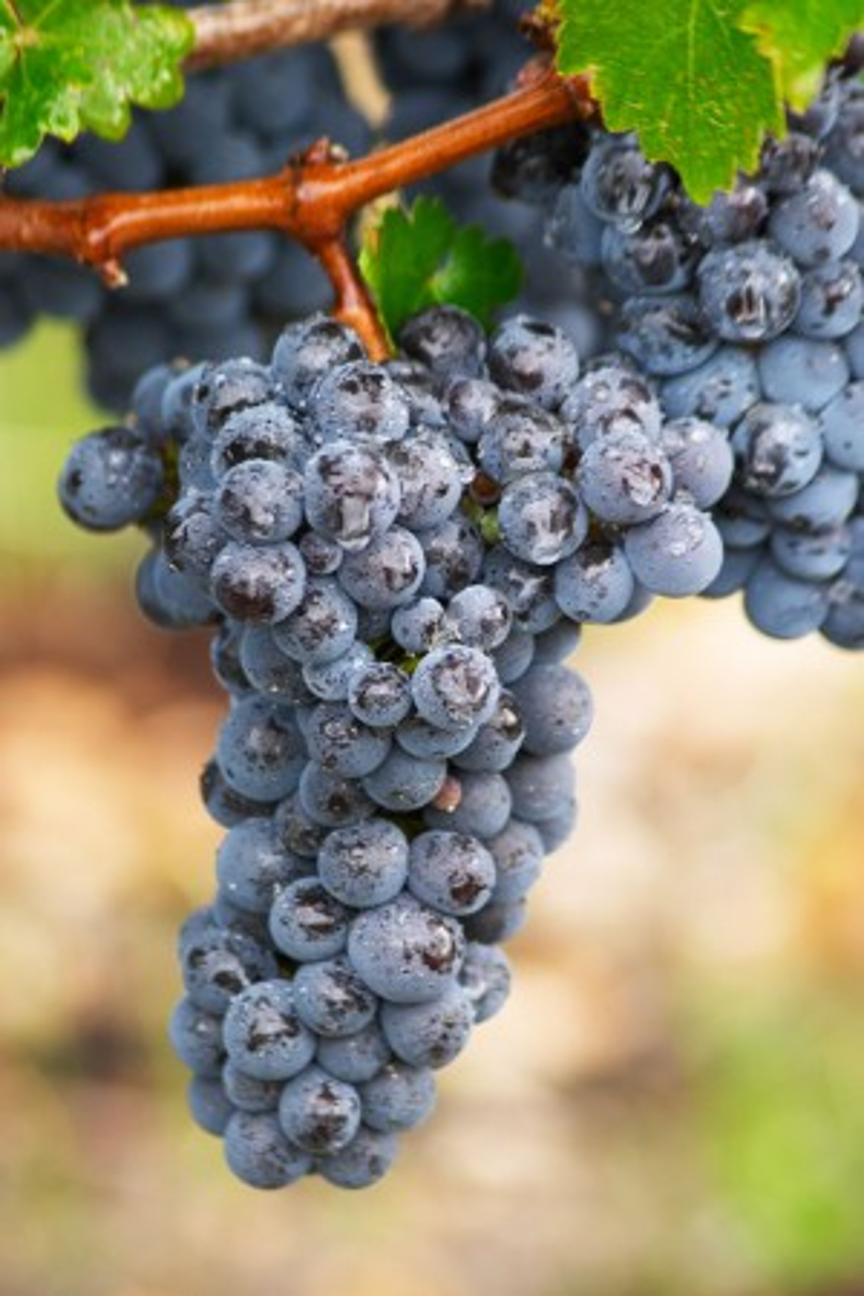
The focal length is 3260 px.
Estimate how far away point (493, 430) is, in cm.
48.0
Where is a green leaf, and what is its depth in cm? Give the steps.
Pixel: (436, 266)
Edge pixels: (361, 254), (519, 277)
Size in pixels = sqrt((519 - 361)**2 + (277 - 254)**2) = 160 px
True size ~ 2.6 cm
Distance from the camera = focal length * true size / size in pixels = 3260 * 2.6 / 160 = 53.0 cm
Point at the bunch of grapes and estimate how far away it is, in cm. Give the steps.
Pixel: (381, 686)
Edge pixels: (295, 1179), (450, 315)
Size in pixels = sqrt((450 - 295)**2 + (1179 - 315)**2) = 878 px
True size ~ 13.0 cm
Distance from the camera = focal length * true size / size in pixels = 3260 * 13.0 / 878 = 48.3 cm
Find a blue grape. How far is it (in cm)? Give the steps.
Pixel: (407, 951)
Edge pixels: (349, 934), (459, 966)
Size in pixels = sqrt((459 - 349)**2 + (966 - 934)**2) = 115 px
True size ~ 1.7 cm
Distance from the camera = focal length * true size / size in pixels = 3260 * 1.7 / 115 = 48.2 cm
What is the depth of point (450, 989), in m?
0.492
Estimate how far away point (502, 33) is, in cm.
60.6
